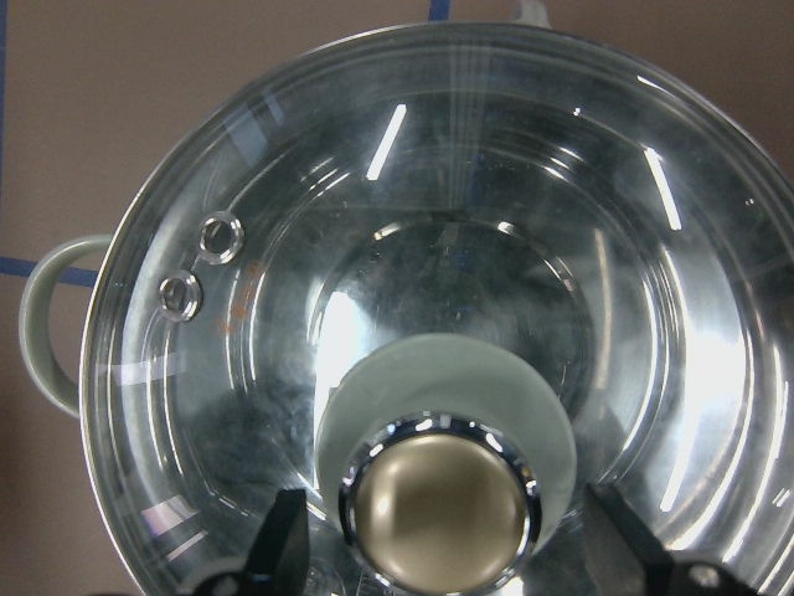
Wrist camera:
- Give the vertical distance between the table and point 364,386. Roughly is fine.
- around 17 centimetres
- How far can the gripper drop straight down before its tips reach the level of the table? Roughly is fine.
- around 16 centimetres
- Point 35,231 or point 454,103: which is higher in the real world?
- point 454,103
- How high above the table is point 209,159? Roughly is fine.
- around 13 centimetres
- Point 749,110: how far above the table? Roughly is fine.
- around 0 centimetres
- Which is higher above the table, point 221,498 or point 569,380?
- point 221,498
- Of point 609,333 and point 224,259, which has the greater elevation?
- point 224,259
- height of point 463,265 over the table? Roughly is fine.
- around 4 centimetres
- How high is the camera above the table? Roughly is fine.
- around 31 centimetres
